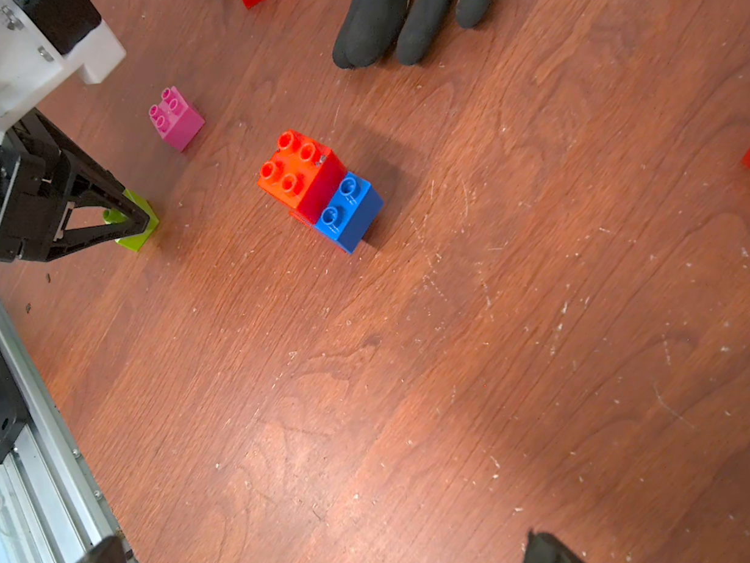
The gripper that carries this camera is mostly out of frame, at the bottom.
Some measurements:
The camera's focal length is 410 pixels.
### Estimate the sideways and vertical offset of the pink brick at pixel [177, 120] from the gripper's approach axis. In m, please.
Left 0.118 metres, then up 0.079 metres.

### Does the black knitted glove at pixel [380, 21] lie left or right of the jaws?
Right.

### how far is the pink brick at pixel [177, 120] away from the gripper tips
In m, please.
0.314 metres.

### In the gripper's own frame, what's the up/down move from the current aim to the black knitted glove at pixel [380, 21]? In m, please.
Up 0.129 metres.

